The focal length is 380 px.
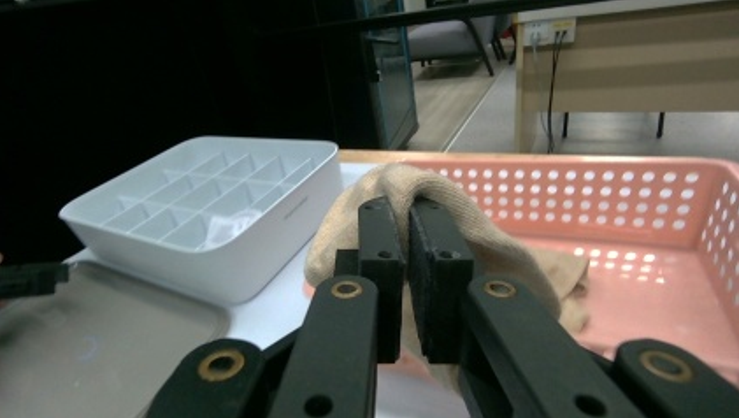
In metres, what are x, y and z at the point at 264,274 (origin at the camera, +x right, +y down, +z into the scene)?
(-0.110, 0.069, 0.399)

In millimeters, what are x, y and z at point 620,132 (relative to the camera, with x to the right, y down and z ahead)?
(1307, -398, 1973)

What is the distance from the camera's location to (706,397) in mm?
50

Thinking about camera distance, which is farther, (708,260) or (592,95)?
(592,95)

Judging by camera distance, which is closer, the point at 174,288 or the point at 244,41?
the point at 174,288

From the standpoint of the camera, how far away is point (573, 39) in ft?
4.404

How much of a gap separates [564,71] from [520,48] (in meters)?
0.183

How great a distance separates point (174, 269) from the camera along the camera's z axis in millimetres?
389

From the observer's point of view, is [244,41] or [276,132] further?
[276,132]

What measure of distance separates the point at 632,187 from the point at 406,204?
1.035 feet

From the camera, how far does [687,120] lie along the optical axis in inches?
76.83

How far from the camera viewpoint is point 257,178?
1.758 feet

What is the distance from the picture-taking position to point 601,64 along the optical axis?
134.1 centimetres

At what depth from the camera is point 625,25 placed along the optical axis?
1.252 m

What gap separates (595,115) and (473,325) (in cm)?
256.0

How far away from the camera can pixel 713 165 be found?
0.997 ft

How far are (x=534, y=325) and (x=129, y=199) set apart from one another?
2.006 ft

